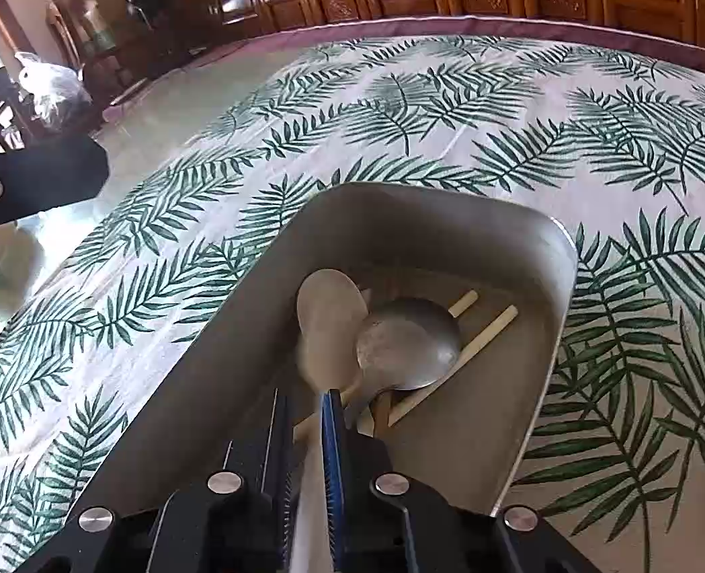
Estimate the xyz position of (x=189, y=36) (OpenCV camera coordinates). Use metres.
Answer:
(-0.693, -1.130, 1.501)

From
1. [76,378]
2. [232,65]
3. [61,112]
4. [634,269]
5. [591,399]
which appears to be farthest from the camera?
[61,112]

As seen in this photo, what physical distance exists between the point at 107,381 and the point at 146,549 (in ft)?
0.628

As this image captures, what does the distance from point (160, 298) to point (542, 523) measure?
0.840 feet

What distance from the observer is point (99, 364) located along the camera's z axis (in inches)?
9.02

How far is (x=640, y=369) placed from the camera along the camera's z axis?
14.9 cm

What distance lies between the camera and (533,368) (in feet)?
0.534

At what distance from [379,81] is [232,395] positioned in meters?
0.369

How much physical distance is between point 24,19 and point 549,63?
218.1cm

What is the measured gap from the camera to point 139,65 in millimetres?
1361

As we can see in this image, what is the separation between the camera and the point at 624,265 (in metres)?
0.184

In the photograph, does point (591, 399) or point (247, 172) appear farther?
point (247, 172)

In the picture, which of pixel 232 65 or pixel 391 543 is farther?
pixel 232 65

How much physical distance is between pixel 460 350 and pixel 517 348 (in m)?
0.027

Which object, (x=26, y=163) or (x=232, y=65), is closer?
(x=26, y=163)

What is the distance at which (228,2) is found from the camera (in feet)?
4.324

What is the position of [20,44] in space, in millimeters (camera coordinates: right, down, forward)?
(-1527, -1195, 1234)

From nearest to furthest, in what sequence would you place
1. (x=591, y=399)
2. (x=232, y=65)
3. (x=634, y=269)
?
(x=591, y=399), (x=634, y=269), (x=232, y=65)

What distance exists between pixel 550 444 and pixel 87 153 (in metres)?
0.187

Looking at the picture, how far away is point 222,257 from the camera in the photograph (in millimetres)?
268

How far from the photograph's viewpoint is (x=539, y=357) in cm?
16.5

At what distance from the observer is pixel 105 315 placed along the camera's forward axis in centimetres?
26.1

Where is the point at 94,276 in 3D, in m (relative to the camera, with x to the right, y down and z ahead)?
(-0.216, -0.010, 0.300)
